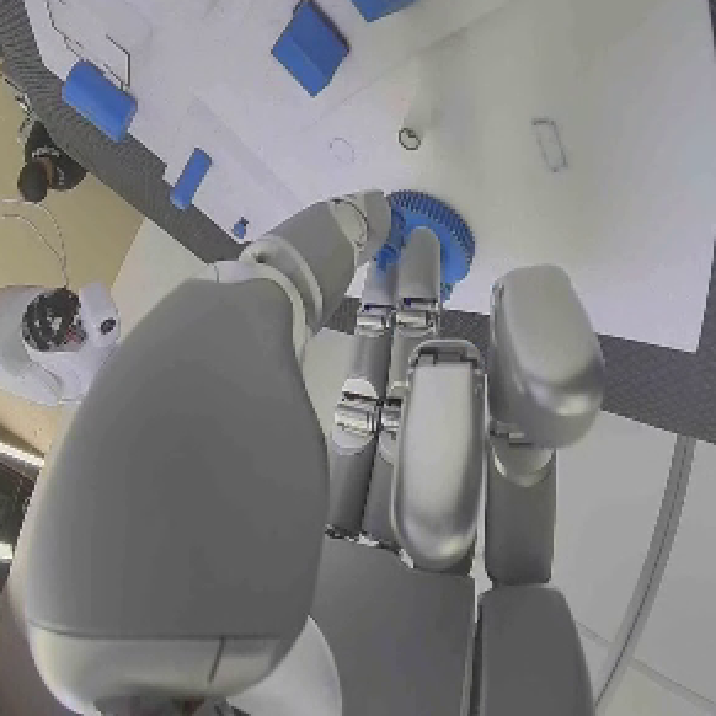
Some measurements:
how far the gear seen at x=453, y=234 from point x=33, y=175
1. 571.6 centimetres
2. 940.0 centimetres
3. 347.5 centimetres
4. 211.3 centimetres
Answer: 4. 211.3 centimetres
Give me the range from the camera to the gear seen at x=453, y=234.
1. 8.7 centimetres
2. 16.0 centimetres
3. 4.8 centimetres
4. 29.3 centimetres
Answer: 2. 16.0 centimetres
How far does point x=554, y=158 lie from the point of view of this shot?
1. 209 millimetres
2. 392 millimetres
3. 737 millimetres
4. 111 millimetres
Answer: 4. 111 millimetres
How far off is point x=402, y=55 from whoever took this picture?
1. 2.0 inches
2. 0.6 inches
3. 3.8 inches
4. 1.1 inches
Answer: 3. 3.8 inches
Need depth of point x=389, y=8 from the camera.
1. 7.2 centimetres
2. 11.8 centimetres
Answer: 1. 7.2 centimetres
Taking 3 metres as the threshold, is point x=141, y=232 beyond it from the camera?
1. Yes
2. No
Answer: 2. No
